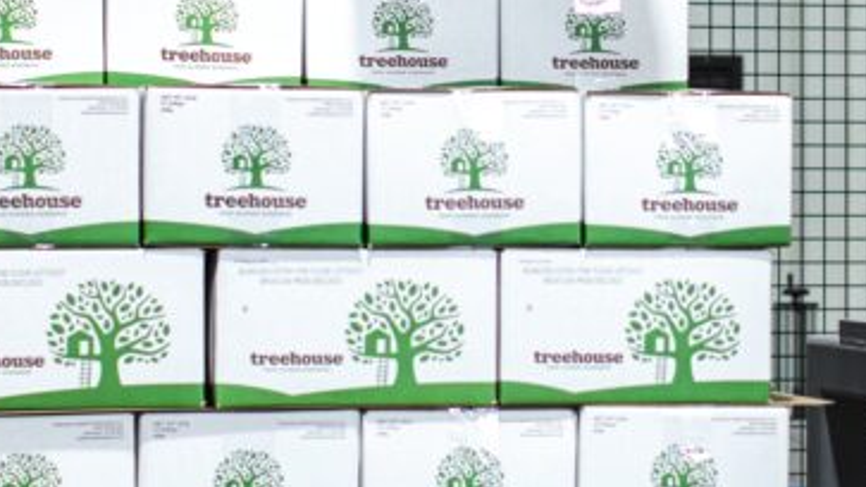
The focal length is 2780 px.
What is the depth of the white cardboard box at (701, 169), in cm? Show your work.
Opposite edges: (582, 169), (794, 169)
Actual size ≈ 39.1 cm
Apparent size = 794 - 582 = 212 px
Depth = focal length · actual size / apparent size = 2780 · 39.1 / 212 = 512.7 cm
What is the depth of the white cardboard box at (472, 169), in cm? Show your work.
Opposite edges: (364, 169), (582, 169)
Actual size ≈ 39.3 cm
Apparent size = 582 - 364 = 218 px
Depth = focal length · actual size / apparent size = 2780 · 39.3 / 218 = 501.2 cm
